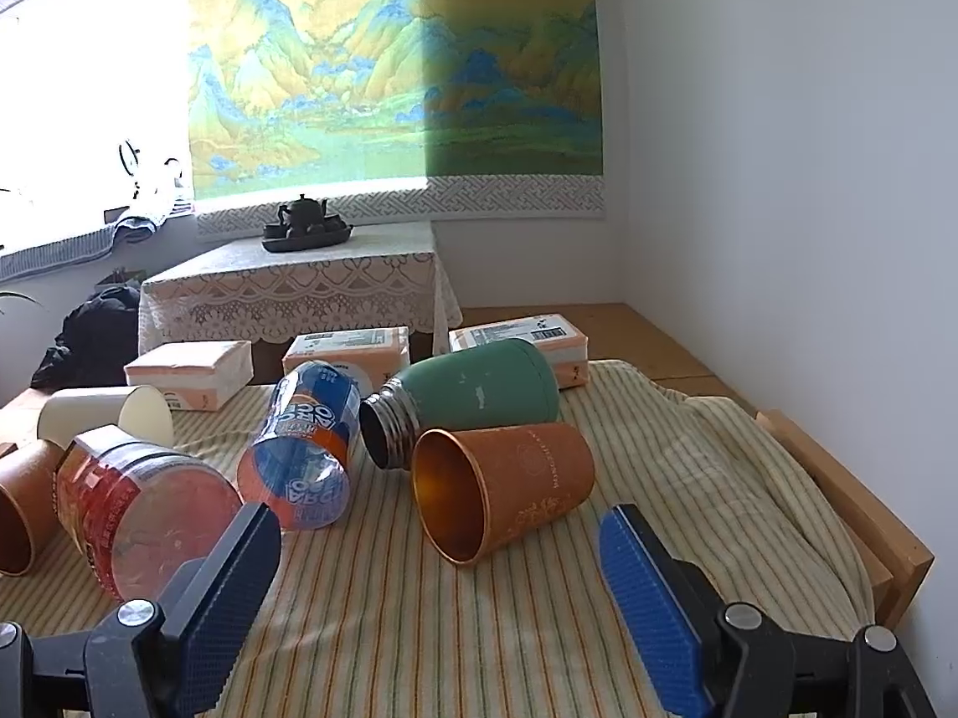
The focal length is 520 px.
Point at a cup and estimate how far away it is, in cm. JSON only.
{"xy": [484, 488], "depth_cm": 23.0}
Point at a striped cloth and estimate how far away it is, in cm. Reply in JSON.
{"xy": [414, 715], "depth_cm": 17.5}
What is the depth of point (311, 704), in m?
0.178
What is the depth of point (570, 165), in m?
1.639
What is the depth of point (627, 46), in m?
1.435
